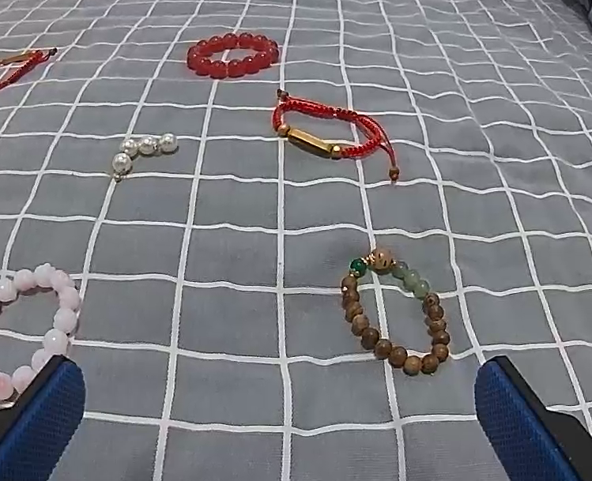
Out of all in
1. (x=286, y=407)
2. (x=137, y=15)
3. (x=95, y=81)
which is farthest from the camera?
(x=137, y=15)

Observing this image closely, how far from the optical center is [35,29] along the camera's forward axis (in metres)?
0.41

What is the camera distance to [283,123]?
1.003 ft

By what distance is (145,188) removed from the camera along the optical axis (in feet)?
0.87

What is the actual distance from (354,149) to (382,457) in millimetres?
184

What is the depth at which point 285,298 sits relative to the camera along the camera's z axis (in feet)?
0.75

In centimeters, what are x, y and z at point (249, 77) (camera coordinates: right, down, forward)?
(-3.5, -12.3, 35.4)

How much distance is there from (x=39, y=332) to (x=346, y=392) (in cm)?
14.1

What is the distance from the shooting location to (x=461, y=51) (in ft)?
1.39

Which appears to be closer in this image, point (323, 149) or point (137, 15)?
point (323, 149)

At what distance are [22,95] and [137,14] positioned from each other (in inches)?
6.88

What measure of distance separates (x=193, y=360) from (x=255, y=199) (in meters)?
0.10

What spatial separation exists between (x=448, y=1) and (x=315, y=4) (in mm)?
181

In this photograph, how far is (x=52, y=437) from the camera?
0.292ft

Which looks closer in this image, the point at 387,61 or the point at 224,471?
the point at 224,471

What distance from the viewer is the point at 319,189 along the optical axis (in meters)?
0.28

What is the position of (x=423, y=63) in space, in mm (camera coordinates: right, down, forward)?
(111, -153, 393)

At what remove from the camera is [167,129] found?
0.30 m

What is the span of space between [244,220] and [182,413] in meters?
0.11

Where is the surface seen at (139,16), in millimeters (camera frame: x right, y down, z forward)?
(-156, -223, 432)

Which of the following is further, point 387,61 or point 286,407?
point 387,61

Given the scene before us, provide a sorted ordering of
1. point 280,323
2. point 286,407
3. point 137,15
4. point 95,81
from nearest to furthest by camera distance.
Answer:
point 286,407 → point 280,323 → point 95,81 → point 137,15

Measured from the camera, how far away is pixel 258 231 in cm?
25.2
